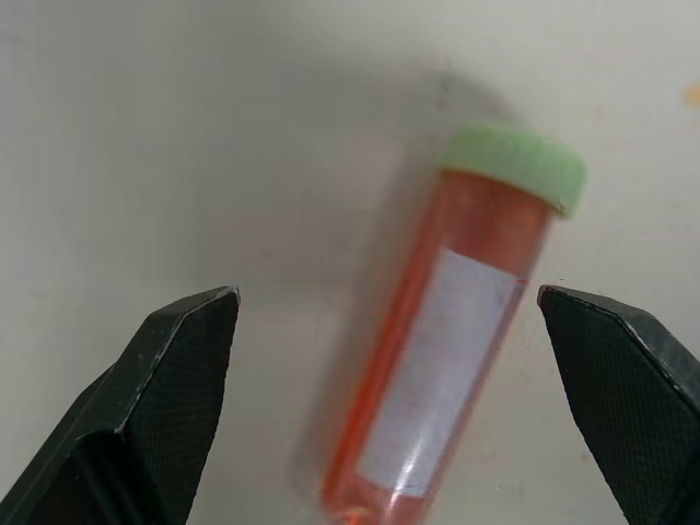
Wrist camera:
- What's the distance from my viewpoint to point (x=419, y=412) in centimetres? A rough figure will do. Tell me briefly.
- That's 11 centimetres.
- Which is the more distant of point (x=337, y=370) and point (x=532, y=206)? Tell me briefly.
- That would be point (x=337, y=370).
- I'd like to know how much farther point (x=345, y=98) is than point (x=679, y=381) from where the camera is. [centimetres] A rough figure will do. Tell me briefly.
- By about 6 centimetres.
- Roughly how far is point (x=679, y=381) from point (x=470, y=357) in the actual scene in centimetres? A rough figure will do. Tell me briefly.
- Looks like 5 centimetres.
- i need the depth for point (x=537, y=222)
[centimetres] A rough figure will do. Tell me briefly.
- Around 11 centimetres.
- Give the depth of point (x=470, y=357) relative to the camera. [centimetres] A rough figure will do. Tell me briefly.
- Its depth is about 11 centimetres.
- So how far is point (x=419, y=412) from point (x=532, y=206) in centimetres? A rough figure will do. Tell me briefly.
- Straight line: 6 centimetres.
